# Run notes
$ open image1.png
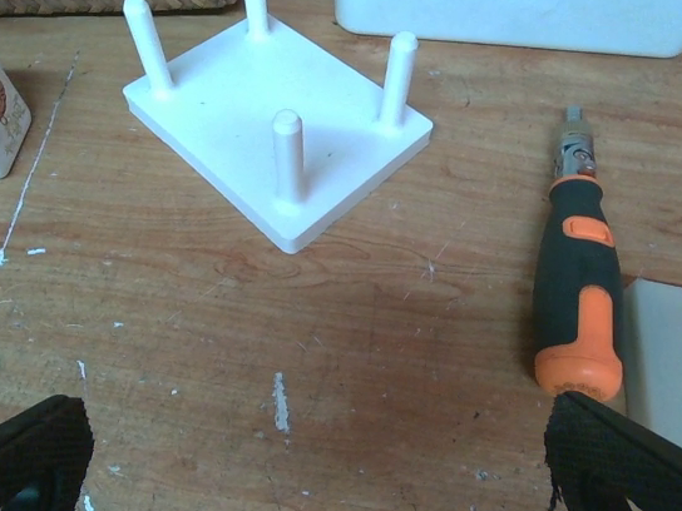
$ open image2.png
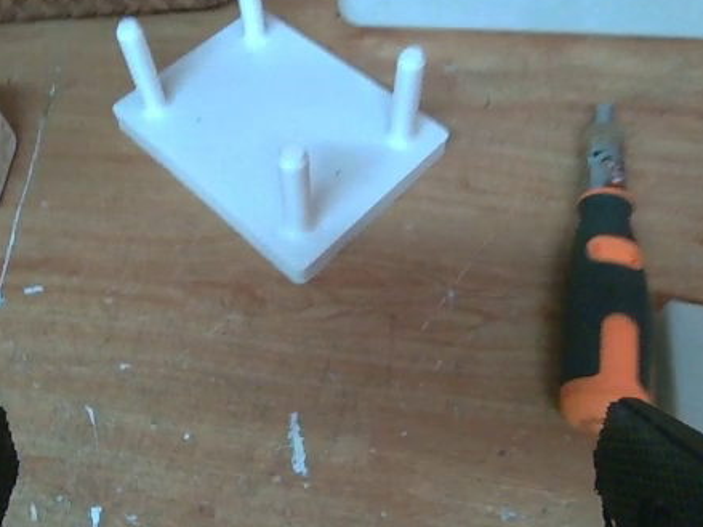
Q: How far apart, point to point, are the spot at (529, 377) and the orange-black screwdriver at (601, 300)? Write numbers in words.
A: two inches
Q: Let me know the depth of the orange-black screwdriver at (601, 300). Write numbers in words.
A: eleven inches
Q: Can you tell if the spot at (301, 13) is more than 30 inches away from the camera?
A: nope
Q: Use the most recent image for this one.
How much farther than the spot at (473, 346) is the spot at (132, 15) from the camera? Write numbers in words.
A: four inches
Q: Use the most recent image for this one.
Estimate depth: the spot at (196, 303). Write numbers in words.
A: twelve inches
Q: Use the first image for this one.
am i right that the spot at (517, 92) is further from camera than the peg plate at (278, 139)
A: yep
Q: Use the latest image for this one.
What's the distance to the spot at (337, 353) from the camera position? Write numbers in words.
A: twelve inches
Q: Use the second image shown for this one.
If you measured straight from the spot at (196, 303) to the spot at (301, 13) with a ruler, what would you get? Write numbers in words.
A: nine inches
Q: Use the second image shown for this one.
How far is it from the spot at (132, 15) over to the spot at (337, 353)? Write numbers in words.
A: eleven inches
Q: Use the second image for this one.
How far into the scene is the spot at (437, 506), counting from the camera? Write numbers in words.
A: eleven inches
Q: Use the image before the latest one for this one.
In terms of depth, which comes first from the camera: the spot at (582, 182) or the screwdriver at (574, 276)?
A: the screwdriver at (574, 276)
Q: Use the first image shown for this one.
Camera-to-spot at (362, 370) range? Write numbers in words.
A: nine inches
